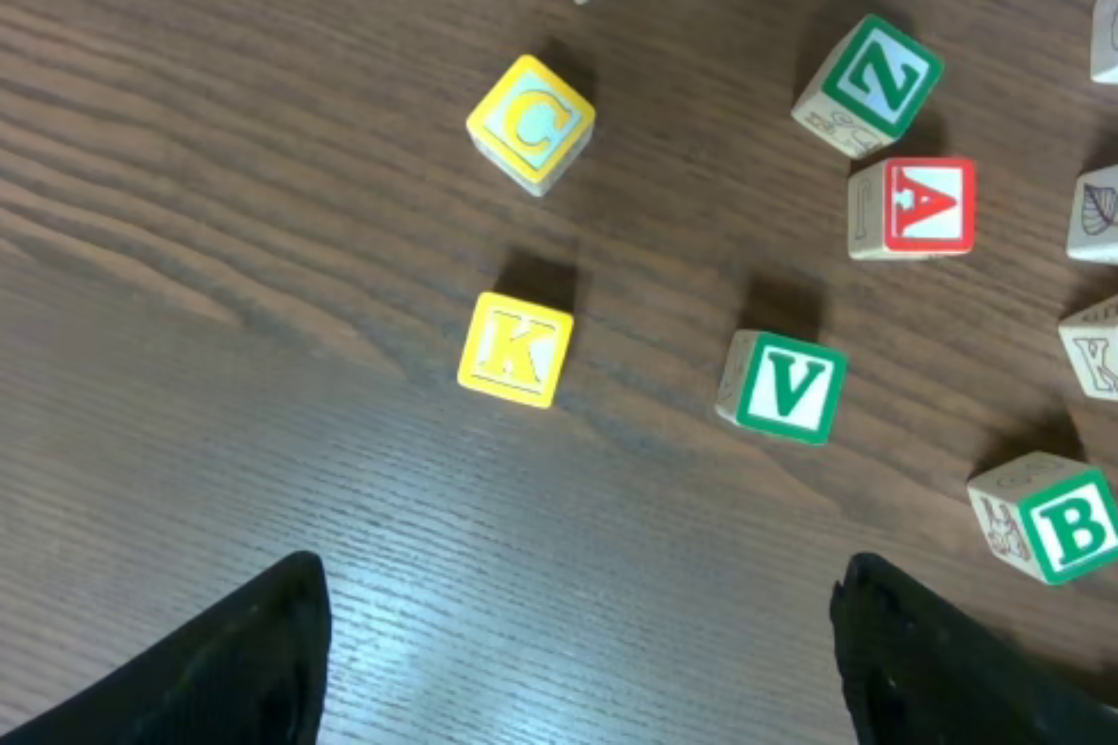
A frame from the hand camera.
- How much is the width of the yellow-faced cube located at (533,117)? Tell me briefly.
- About 1.3 inches across.
